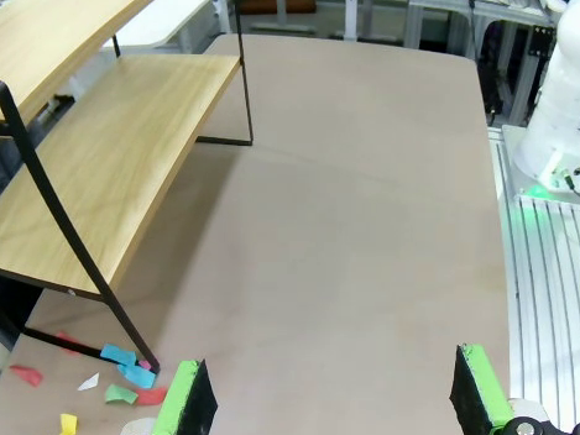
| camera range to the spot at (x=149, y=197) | 42 cm |
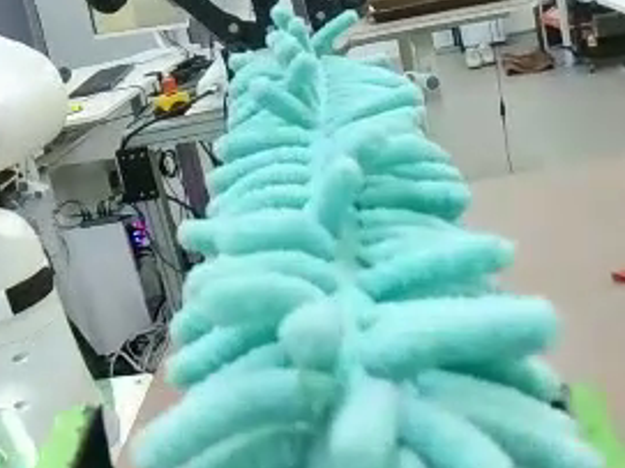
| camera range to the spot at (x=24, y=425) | 72 cm |
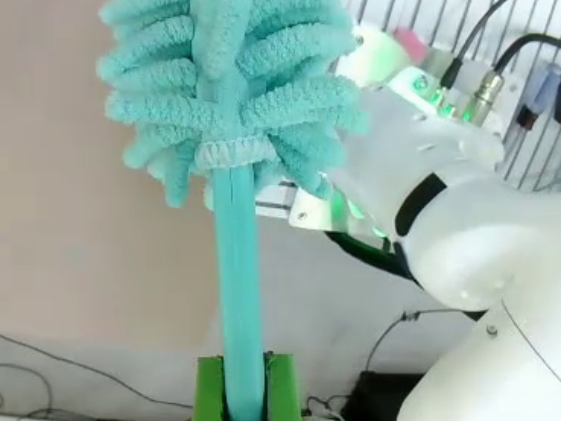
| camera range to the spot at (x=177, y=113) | 11 cm |
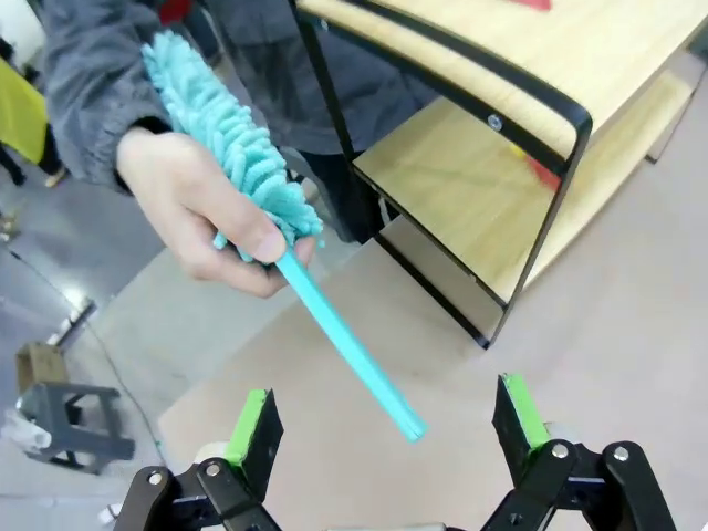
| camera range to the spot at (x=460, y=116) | 38 cm |
